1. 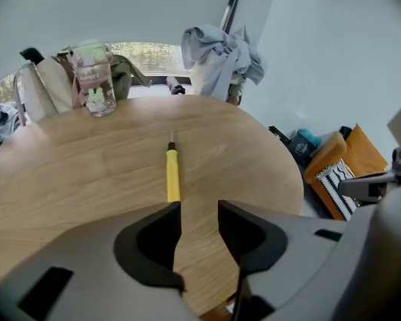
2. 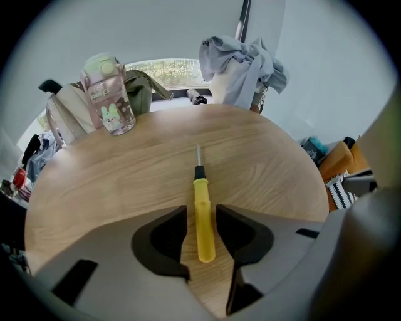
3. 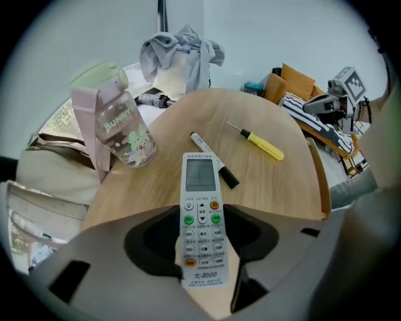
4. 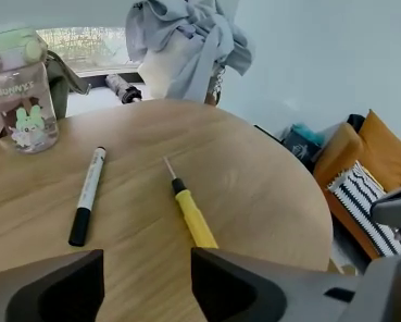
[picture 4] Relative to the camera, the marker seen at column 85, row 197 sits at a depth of 143 mm.
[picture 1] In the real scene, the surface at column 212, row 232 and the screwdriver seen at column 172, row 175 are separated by 99 mm, point to point.
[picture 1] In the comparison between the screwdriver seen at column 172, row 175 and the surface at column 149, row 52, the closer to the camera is the screwdriver seen at column 172, row 175.
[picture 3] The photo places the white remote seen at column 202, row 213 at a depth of 86 mm.
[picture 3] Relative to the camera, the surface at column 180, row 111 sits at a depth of 280 mm.
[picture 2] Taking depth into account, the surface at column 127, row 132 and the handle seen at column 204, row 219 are 246 mm apart.
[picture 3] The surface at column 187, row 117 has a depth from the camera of 261 mm.
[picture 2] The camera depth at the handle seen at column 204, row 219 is 90 mm.
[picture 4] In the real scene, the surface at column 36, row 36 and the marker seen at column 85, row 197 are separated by 212 mm, point to point.
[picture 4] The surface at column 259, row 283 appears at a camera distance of 52 mm.
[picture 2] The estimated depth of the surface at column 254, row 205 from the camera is 117 mm.
